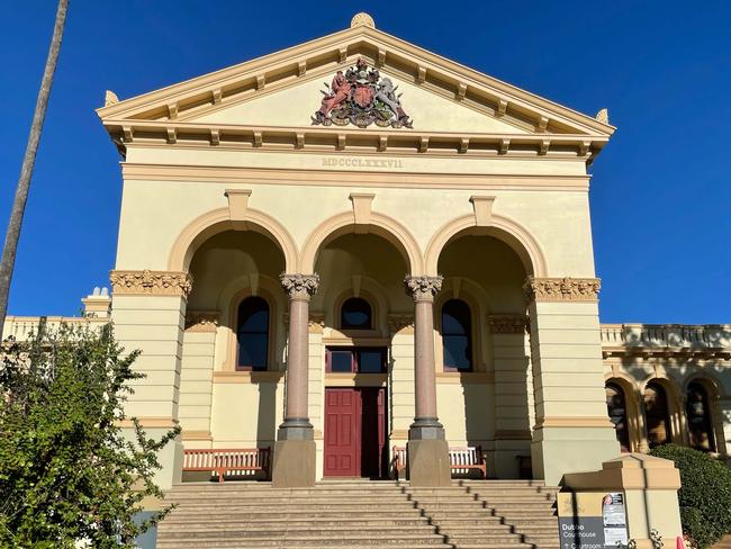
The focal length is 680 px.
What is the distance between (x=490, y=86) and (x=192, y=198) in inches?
353

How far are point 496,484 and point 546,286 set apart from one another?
5.41 metres

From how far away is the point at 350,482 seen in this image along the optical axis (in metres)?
17.1

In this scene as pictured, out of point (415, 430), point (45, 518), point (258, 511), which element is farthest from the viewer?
point (415, 430)

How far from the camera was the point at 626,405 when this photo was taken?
85.6 feet

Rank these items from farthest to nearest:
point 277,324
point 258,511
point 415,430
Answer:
point 277,324 → point 415,430 → point 258,511

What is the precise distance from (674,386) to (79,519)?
77.1 ft

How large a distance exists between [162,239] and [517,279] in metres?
11.0

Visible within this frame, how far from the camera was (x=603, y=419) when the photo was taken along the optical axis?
17.3 metres

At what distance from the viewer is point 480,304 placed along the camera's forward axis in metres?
21.5

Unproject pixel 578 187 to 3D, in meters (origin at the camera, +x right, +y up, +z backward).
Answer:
(6.06, 2.48, -19.25)

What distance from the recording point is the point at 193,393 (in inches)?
776

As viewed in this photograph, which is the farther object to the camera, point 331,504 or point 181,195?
point 181,195

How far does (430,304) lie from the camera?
59.7 feet

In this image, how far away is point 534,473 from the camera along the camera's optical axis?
1736cm

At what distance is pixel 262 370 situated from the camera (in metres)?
20.6

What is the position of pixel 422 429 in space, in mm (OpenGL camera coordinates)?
(1429, -3892, -17047)

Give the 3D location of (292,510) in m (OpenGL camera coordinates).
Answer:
(-1.56, -5.07, -14.56)

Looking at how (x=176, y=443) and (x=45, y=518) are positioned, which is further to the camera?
(x=176, y=443)

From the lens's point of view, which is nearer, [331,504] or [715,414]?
[331,504]

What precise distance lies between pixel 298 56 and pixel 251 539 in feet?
42.2

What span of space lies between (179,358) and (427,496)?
715 centimetres

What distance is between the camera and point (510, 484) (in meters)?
16.4
